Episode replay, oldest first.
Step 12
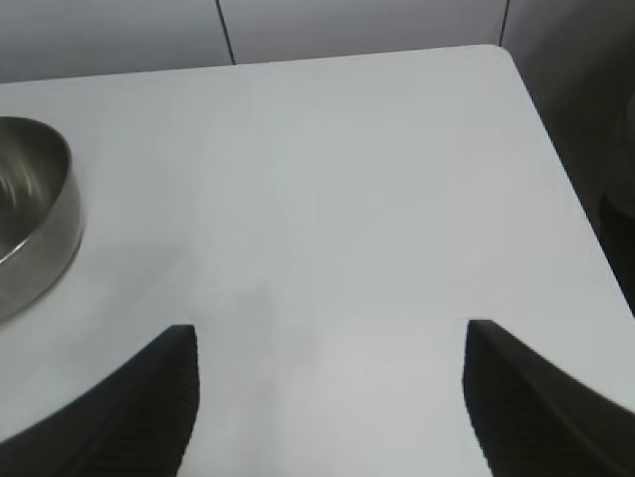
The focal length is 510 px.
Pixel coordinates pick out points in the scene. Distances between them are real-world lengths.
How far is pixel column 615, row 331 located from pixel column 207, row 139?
37.6 cm
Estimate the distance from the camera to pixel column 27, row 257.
36.3 cm
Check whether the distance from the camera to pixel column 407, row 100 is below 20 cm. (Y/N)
N
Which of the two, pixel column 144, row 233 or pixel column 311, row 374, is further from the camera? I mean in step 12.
pixel column 144, row 233
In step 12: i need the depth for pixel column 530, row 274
39.2 cm
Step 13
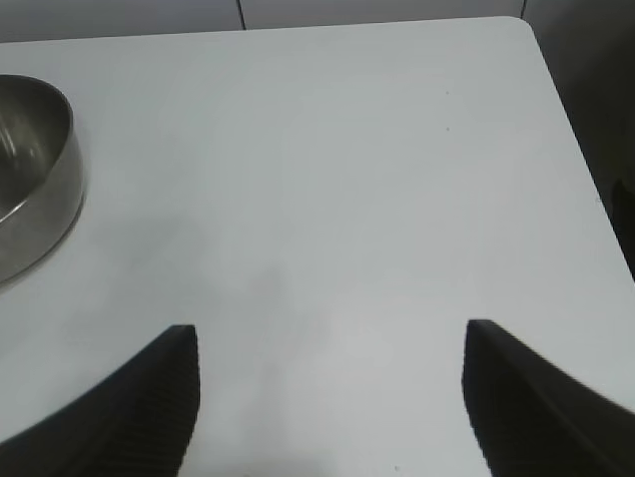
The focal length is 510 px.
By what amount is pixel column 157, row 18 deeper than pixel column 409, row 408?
30.5 cm
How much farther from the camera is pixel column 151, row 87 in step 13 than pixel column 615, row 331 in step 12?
19.1 cm
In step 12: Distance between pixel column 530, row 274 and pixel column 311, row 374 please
18.4 cm
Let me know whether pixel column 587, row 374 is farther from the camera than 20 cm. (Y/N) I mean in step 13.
Y
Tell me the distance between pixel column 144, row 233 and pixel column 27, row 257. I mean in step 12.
8.5 cm
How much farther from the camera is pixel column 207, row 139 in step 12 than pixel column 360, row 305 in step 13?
12.0 cm
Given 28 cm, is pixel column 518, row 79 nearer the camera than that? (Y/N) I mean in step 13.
N
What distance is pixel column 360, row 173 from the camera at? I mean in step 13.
46.3 cm
